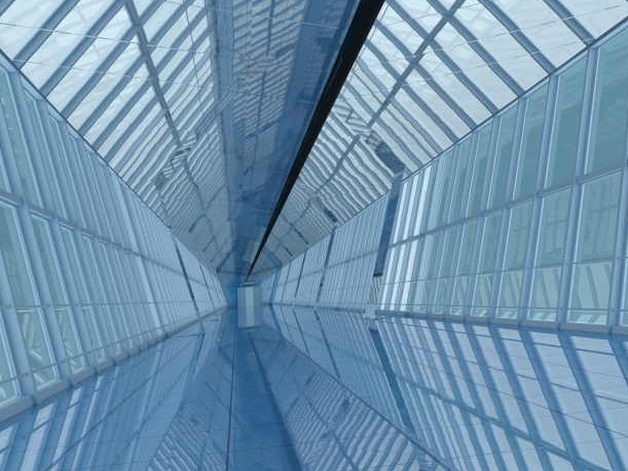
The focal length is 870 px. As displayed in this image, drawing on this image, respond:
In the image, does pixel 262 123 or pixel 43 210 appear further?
pixel 262 123

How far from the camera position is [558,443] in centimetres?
479

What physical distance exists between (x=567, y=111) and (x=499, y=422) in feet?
103

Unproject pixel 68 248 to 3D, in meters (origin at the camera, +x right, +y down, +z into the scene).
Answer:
(-6.29, 0.21, 23.79)

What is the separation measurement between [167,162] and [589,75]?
37.0 feet

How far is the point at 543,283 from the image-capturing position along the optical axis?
31073 mm

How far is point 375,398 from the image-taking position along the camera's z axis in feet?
24.4

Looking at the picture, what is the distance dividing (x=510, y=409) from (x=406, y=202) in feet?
68.4

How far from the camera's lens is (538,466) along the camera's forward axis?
170 inches

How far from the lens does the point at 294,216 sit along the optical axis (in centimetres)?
3514

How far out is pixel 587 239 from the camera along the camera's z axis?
1249 inches

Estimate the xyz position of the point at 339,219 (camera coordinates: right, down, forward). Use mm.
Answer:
(1316, -869, 45879)

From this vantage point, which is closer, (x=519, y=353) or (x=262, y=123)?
(x=519, y=353)

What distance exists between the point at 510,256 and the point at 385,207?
6074 millimetres

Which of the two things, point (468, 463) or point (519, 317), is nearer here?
point (468, 463)

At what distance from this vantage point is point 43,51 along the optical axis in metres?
12.3

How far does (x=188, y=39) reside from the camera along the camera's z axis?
10720 millimetres

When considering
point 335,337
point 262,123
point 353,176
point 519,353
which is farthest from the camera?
point 353,176

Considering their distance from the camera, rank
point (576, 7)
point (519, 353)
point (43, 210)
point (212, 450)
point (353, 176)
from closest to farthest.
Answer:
point (212, 450)
point (519, 353)
point (576, 7)
point (43, 210)
point (353, 176)

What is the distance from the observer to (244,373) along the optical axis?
11056mm

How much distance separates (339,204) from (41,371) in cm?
1665

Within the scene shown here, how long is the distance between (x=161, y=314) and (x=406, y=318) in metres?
7.50

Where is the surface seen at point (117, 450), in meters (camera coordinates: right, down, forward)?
(-1.19, 1.25, 6.01)
